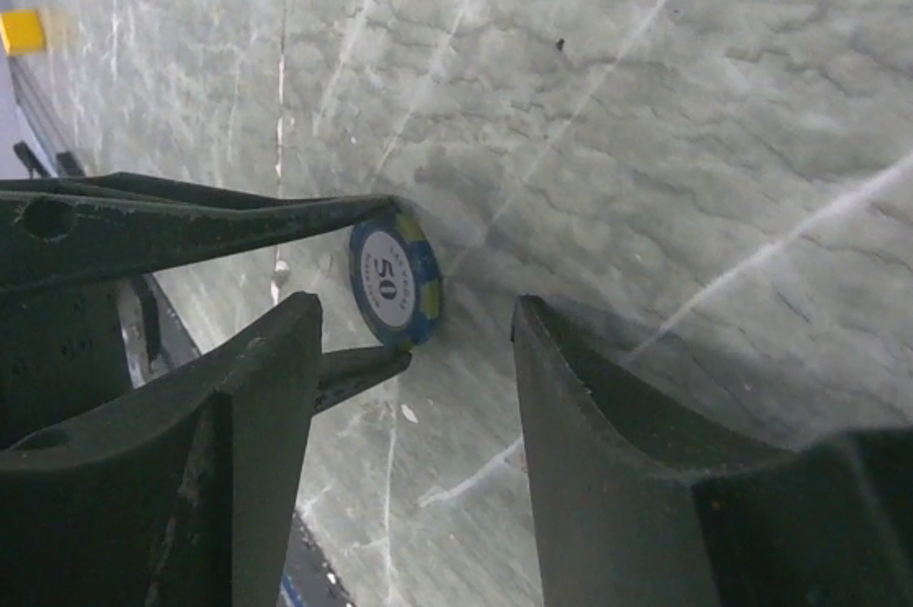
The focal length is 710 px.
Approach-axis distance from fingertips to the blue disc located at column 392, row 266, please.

3.0 centimetres

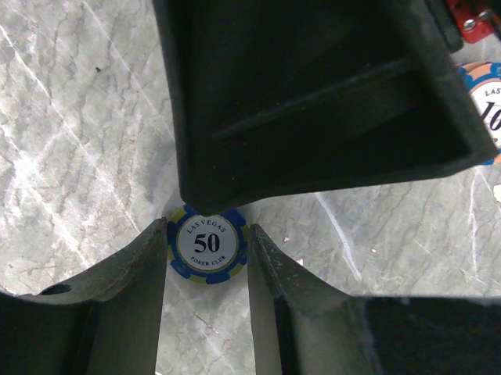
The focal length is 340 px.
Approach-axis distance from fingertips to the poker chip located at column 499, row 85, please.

3.4 centimetres

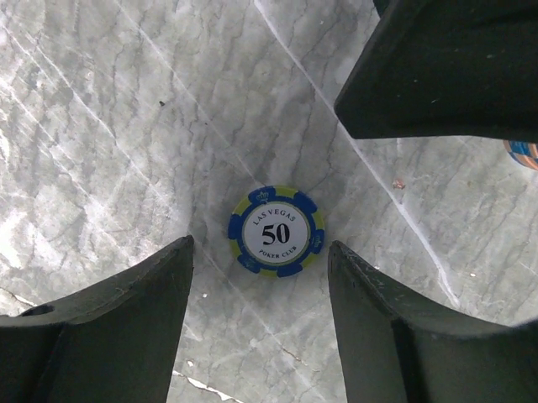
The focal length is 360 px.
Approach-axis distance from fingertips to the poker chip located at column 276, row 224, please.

0.8 centimetres

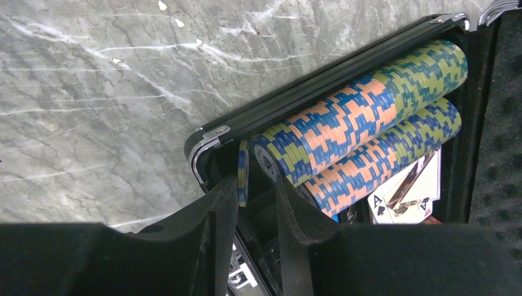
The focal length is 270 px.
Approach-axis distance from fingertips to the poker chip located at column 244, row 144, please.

1.5 centimetres

